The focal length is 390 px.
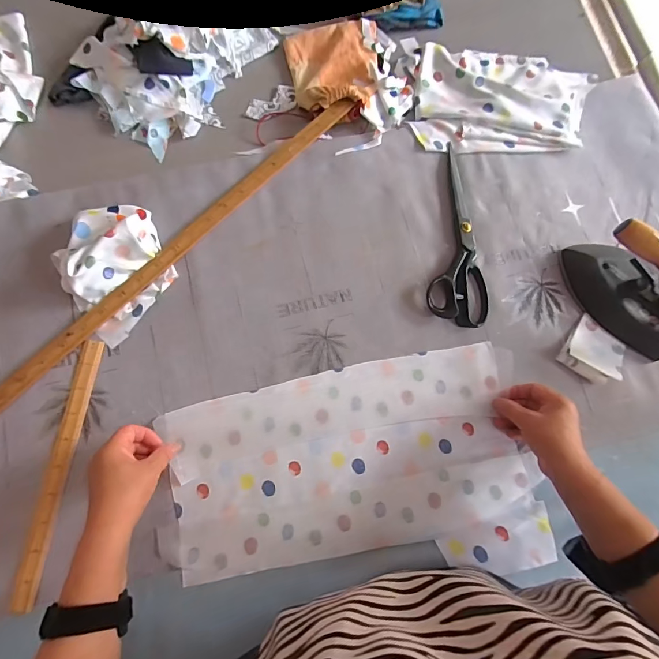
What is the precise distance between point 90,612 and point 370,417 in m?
0.354

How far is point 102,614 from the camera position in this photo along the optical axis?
1.168ft

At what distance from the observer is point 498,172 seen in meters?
0.628

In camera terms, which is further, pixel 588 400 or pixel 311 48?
pixel 311 48

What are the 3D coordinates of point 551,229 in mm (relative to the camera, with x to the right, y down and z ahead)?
(352, -158, 616)

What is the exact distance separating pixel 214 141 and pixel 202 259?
215mm

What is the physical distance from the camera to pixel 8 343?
548mm

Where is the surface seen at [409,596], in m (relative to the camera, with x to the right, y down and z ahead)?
(0.065, 0.219, 0.317)

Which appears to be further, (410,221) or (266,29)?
(266,29)

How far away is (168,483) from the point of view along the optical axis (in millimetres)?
508

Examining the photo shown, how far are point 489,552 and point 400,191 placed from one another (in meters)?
0.524

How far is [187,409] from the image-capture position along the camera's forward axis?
52.7 centimetres

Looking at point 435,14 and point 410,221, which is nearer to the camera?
point 410,221

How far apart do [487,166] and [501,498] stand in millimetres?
504

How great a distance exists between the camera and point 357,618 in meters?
0.295

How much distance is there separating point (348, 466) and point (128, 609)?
278 millimetres

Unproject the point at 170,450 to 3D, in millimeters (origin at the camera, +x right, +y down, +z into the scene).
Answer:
(-200, 152, 488)

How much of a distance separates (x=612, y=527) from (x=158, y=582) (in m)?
0.521

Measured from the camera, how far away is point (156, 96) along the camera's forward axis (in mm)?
627

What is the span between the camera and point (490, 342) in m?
0.566

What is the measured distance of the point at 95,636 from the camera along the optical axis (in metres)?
0.346
